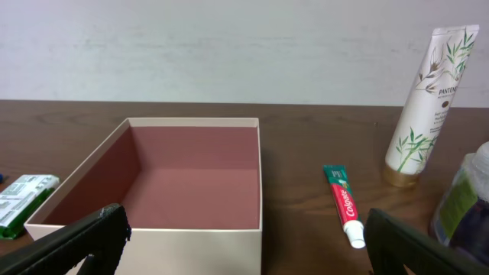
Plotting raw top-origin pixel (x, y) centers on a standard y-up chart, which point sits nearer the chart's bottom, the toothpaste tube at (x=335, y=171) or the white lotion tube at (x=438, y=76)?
the white lotion tube
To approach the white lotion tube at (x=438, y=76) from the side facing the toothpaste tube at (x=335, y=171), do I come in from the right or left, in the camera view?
left
